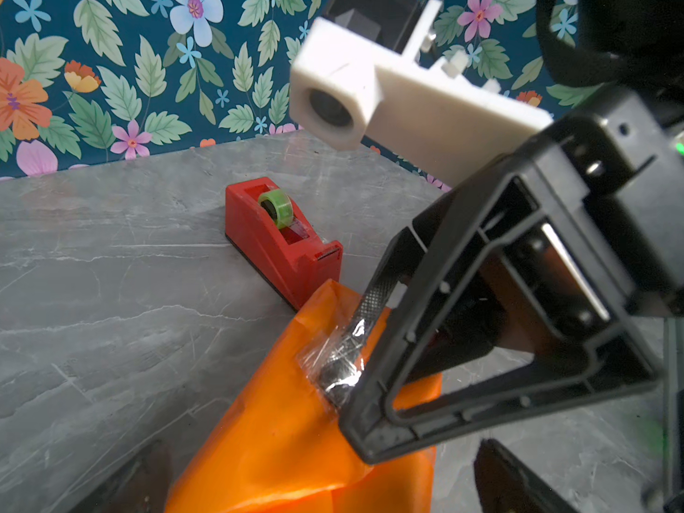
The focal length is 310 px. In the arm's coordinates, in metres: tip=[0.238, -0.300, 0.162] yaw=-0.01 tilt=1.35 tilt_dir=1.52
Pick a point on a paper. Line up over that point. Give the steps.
Paper: pixel (284, 456)
Going straight down, the gripper lands at: (329, 453)
Offset right in the picture: about -0.013 m
Offset up in the picture: about 0.007 m
Picture right, in the arm's axes = (cos(yaw), sin(yaw)) = (cos(-0.01), sin(-0.01)) = (1.000, -0.010)
Picture up, in the arm's axes = (-sin(yaw), cos(yaw)) = (0.010, 1.000)
Move = offset right * picture right + offset up * picture up = -0.013 * (1.000, -0.010) + 0.007 * (0.010, 1.000) = (-0.013, 0.007) m
Target = tip + move = (0.238, -0.300) + (-0.013, 0.007) = (0.225, -0.293) m
Length of the move = sqrt((-0.013)^2 + 0.007^2) = 0.015 m
Lined up already (within 0.02 m)? 0.015 < 0.02, so yes
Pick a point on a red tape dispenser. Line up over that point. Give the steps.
Red tape dispenser: pixel (278, 239)
Going straight down, the gripper lands at: (329, 453)
Offset right in the picture: about -0.037 m
Offset up in the picture: about 0.232 m
Picture right, in the arm's axes = (cos(yaw), sin(yaw)) = (cos(-0.01), sin(-0.01)) = (1.000, -0.010)
Picture up, in the arm's axes = (-sin(yaw), cos(yaw)) = (0.010, 1.000)
Move = offset right * picture right + offset up * picture up = -0.037 * (1.000, -0.010) + 0.232 * (0.010, 1.000) = (-0.035, 0.232) m
Target = tip + move = (0.238, -0.300) + (-0.035, 0.232) = (0.203, -0.068) m
Length of the move = sqrt((-0.035)^2 + 0.232^2) = 0.235 m
Lined up already (within 0.02 m)? 0.235 >= 0.02, so no
